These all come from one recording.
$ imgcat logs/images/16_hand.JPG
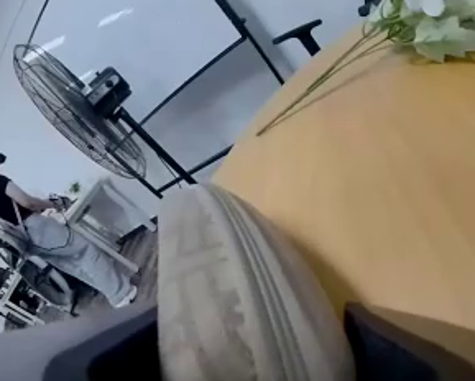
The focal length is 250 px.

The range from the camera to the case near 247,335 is 6.1 cm.
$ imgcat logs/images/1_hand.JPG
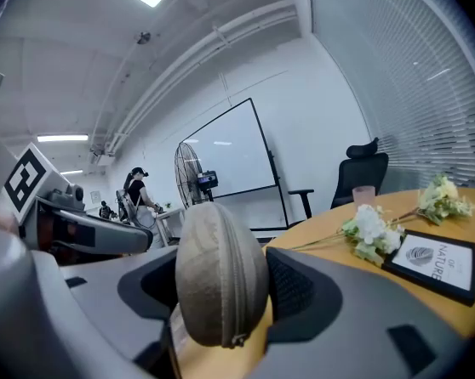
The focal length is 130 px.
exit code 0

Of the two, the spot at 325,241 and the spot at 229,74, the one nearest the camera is the spot at 325,241.
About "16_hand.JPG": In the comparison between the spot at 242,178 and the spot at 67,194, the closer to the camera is the spot at 242,178.
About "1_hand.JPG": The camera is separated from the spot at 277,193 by 154.0 cm.
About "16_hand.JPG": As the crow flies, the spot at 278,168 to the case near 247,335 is 18.9 cm.
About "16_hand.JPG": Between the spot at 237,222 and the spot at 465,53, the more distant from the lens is the spot at 465,53.
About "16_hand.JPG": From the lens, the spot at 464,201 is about 9.6 cm away.
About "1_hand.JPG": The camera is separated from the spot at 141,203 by 154.6 cm.
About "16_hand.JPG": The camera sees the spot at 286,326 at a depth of 6.5 cm.
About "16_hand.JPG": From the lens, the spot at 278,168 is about 23.6 cm away.
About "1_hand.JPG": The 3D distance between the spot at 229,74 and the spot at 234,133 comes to 113.8 cm.
